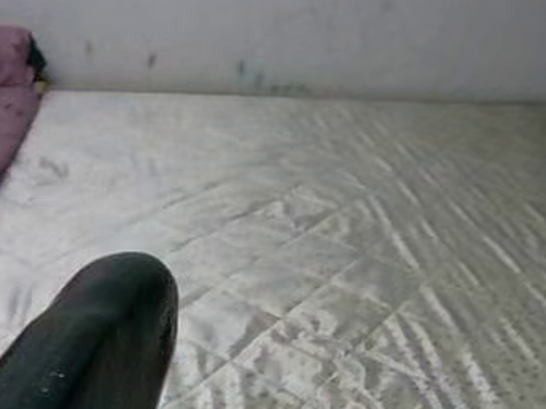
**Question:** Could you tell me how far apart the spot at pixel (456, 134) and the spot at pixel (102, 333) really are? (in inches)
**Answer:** 51.0

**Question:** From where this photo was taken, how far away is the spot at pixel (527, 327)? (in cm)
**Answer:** 73.2

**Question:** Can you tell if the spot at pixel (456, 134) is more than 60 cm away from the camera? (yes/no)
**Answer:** Yes.

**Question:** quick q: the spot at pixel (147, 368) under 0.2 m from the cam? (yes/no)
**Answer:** Yes.

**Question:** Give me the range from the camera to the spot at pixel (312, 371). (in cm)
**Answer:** 64.5

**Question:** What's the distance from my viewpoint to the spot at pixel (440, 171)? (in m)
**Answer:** 1.127

